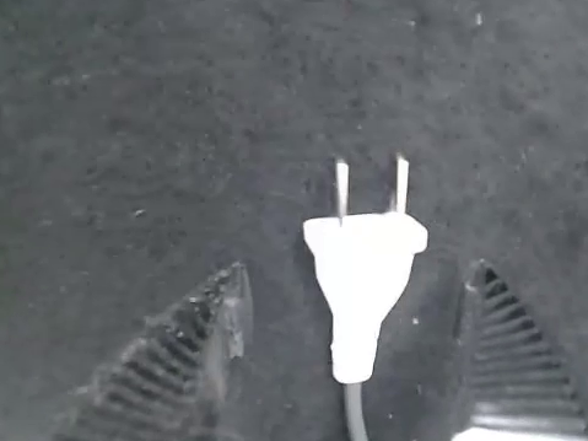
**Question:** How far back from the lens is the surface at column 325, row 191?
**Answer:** 121 millimetres

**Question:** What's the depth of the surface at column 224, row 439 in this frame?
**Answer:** 134 millimetres

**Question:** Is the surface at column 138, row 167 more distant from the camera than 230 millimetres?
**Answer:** nope

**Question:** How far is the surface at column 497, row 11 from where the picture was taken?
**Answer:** 114 millimetres

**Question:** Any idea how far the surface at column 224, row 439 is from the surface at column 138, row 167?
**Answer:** 67 millimetres

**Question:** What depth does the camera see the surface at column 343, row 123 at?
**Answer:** 118 millimetres

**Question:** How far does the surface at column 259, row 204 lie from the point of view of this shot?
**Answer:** 120 millimetres

